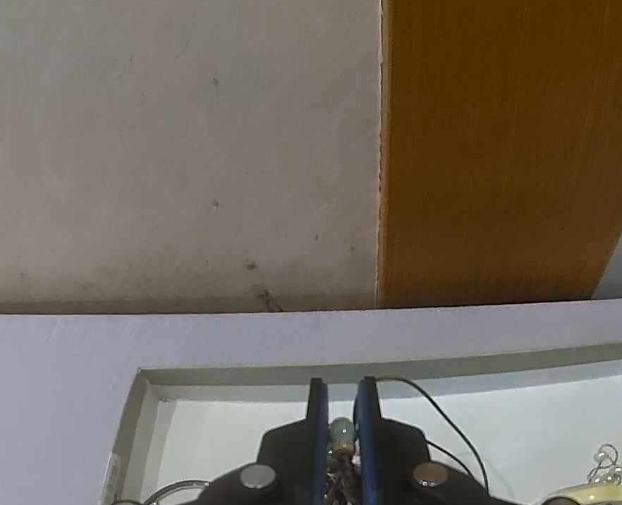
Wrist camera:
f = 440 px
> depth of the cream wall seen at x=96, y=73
The cream wall seen at x=96, y=73 sits about 19.8 centimetres away.
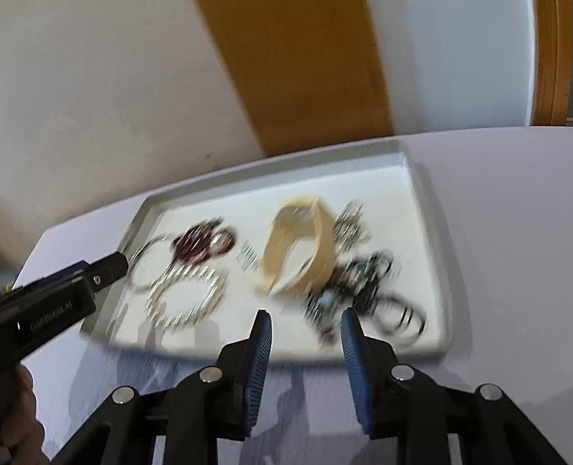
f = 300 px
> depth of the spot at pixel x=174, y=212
The spot at pixel x=174, y=212 sits about 34.3 centimetres away.
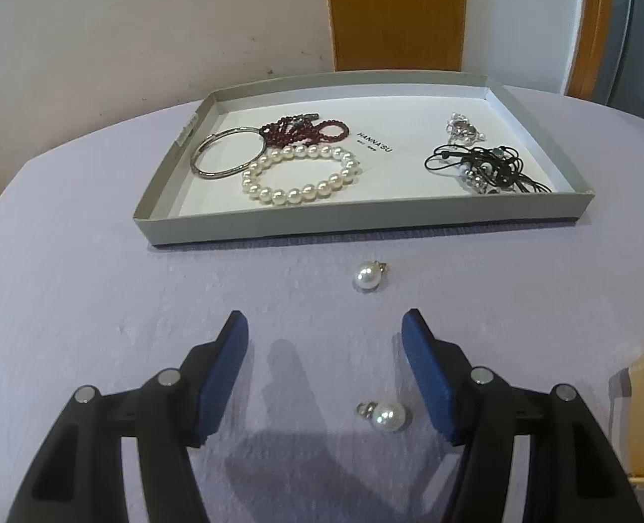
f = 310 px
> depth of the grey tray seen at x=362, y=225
The grey tray seen at x=362, y=225 sits about 16.8 centimetres away.
